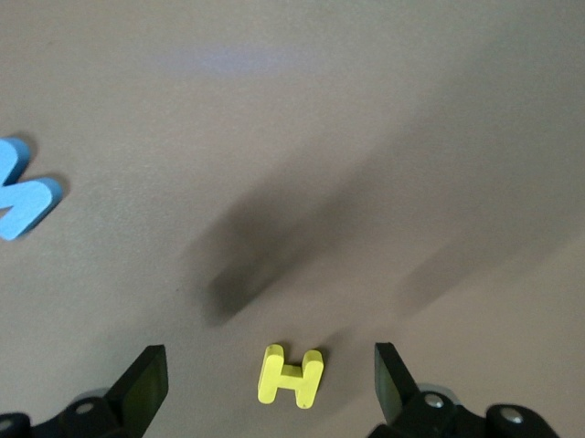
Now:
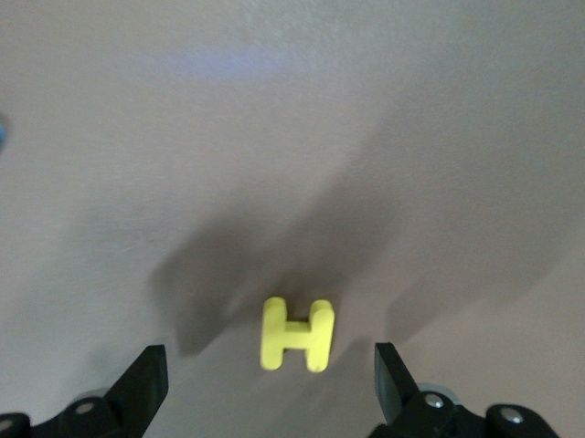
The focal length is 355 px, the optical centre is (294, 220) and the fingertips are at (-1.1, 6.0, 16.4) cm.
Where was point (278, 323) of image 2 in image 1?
[275, 368]
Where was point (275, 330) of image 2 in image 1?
[272, 373]
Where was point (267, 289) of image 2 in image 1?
[269, 333]
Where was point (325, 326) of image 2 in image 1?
[315, 372]
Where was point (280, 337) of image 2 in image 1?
[275, 378]
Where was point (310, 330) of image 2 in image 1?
[302, 375]
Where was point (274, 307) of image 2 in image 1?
[274, 354]
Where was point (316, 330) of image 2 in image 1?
[307, 376]
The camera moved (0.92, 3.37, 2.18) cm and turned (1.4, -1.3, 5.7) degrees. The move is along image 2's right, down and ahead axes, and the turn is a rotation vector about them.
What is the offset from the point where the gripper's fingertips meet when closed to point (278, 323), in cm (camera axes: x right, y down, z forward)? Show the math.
Match in image 1: (275, 368)
Lens distortion: small
Corrected for the turn = (275, 368) rotated by (-1.4, 1.3, -5.7) degrees = (298, 379)
Parallax in y = 379 - 323 = 56 px
Pixels from centre = 379 - 220 = 159 px
Depth = (focal length · move down - pixels from centre · move ahead) / parallax = (355 · 3.37 - 159 · 2.18) / 56 = (1196.35 - 346.62) / 56 = 849.73 / 56 = 15.2 cm
Right of the camera = (x - centre x) · depth / focal length = (278 - 294) · 15.2 / 355 = -0.7 cm
Down from the camera = (y - centre y) · depth / focal length = (323 - 220) · 15.2 / 355 = 4.4 cm
From the fingertips = (right, down, depth) - fingertips = (-0.7, 4.4, 15.2) - (-1.1, 6.0, 16.4) = (0.4, -1.6, -1.2) cm
Between the fingers? maybe
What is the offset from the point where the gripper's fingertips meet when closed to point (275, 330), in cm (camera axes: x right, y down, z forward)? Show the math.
Match in image 1: (272, 373)
Lens distortion: small
Corrected for the turn = (272, 373) rotated by (-1.4, 1.3, -5.7) degrees = (296, 384)
Parallax in y = 384 - 330 = 54 px
Pixels from centre = 384 - 220 = 164 px
Depth = (focal length · move down - pixels from centre · move ahead) / parallax = (355 · 3.37 - 164 · 2.18) / 54 = (1196.35 - 357.52) / 54 = 838.83 / 54 = 15.5 cm
Right of the camera = (x - centre x) · depth / focal length = (275 - 294) · 15.5 / 355 = -0.8 cm
Down from the camera = (y - centre y) · depth / focal length = (330 - 220) · 15.5 / 355 = 4.8 cm
From the fingertips = (right, down, depth) - fingertips = (-0.8, 4.8, 15.5) - (-1.1, 6.0, 16.4) = (0.3, -1.2, -0.9) cm
Between the fingers? maybe
